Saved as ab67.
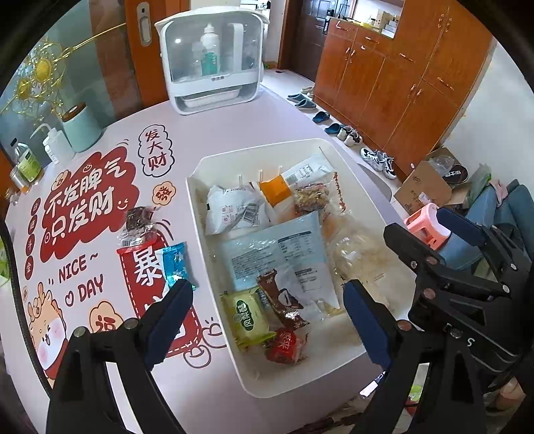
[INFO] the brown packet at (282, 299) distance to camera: 22.3 cm.
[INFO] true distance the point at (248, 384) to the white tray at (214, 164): 29.0 cm.
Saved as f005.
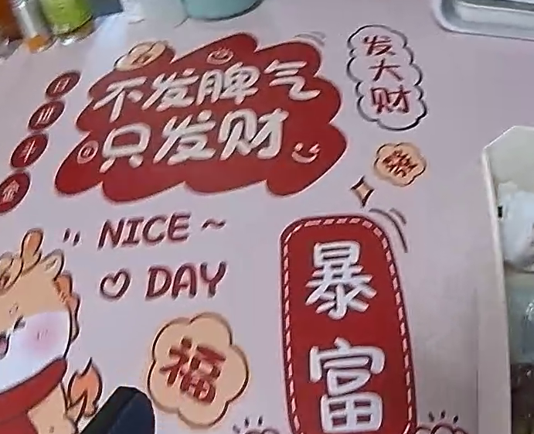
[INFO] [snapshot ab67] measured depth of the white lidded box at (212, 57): 37.5 cm.
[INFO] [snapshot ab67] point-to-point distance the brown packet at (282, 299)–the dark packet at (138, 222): 25.8 cm.
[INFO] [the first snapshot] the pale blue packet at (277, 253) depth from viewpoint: 24.9 cm.
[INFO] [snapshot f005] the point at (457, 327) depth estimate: 33.2 cm.
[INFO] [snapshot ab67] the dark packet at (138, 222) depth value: 29.7 cm.
